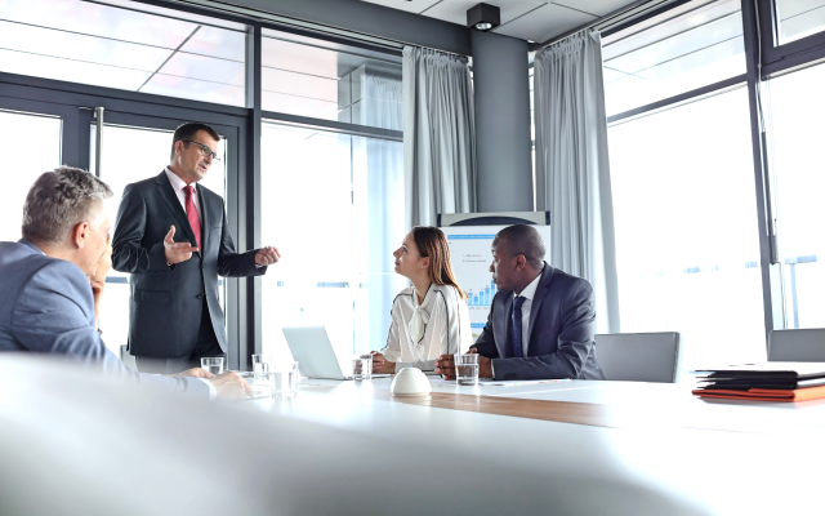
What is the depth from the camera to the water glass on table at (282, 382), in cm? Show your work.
Edge pixels: (283, 361), (283, 397)
True size across the view ~ 8.9 cm
Size in the image = 397 - 361 = 36 px
Focal length ~ 680 px
Distance = focal length * true size / size in the image = 680 * 8.9 / 36 = 168.1 cm
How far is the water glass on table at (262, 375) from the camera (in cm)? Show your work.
Edge pixels: (261, 353), (262, 389)
True size across the view ~ 10.5 cm
Size in the image = sqrt((262 - 261)**2 + (389 - 353)**2) = 36 px
Distance = focal length * true size / size in the image = 680 * 10.5 / 36 = 198.3 cm
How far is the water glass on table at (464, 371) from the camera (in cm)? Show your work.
Edge pixels: (466, 353), (466, 385)
True size across the view ~ 9.6 cm
Size in the image = 385 - 353 = 32 px
Distance = focal length * true size / size in the image = 680 * 9.6 / 32 = 204.0 cm
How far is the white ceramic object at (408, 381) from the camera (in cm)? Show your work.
Edge pixels: (391, 383), (430, 384)
True size across the view ~ 9.9 cm
Size in the image = sqrt((430 - 391)**2 + (384 - 383)**2) = 39 px
Distance = focal length * true size / size in the image = 680 * 9.9 / 39 = 172.6 cm
